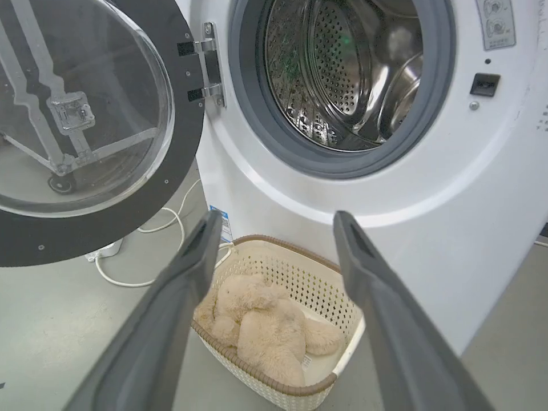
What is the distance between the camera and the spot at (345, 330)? Around 21.1in.
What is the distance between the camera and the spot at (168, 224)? Around 36.0in.
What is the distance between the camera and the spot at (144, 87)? Around 16.9in.
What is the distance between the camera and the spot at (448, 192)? Around 13.5in.
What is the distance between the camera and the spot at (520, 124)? Around 10.3in.
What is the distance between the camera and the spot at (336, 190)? Around 18.3in.
